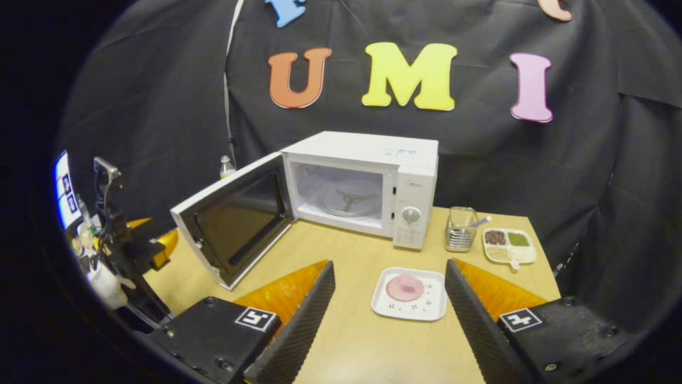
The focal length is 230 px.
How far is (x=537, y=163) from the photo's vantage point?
1.821 feet

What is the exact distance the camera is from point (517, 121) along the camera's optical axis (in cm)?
54.5

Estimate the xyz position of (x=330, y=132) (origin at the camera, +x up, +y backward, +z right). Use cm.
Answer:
(25.5, -82.4, -4.6)

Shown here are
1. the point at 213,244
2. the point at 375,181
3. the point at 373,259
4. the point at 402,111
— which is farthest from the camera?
the point at 402,111

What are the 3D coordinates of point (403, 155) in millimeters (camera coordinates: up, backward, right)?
(107, -552, 160)

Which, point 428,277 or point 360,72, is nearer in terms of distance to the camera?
point 428,277

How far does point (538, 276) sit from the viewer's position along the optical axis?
13.90 inches

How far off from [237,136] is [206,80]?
0.34m

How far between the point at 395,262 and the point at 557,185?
0.68 m

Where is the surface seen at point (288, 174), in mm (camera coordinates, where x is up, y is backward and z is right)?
(53, -623, -151)

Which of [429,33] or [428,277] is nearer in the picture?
[428,277]

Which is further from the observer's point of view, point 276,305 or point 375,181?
point 375,181

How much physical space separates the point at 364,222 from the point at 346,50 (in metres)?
0.73

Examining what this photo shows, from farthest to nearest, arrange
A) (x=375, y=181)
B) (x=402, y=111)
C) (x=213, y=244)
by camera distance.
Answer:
(x=402, y=111), (x=375, y=181), (x=213, y=244)

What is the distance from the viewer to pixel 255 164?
1.778 feet

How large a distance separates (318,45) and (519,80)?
2.566 feet

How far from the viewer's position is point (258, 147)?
0.92 meters

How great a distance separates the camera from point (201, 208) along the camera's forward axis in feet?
1.26

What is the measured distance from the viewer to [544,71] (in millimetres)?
405

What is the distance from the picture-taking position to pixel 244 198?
49.9cm

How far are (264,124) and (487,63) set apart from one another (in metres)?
0.90

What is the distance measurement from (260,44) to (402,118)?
2.301ft

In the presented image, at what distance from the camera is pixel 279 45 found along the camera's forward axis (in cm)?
71.2
